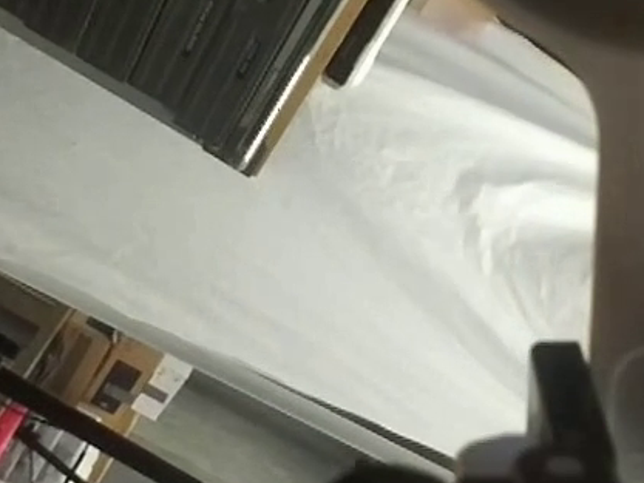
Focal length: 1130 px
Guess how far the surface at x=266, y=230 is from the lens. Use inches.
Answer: Roughly 76.6 inches
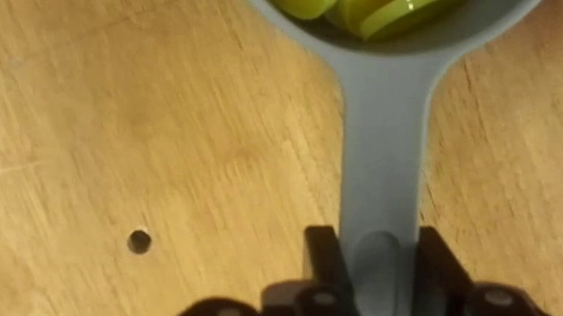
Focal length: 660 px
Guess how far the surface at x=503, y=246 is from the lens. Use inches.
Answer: Roughly 10.7 inches
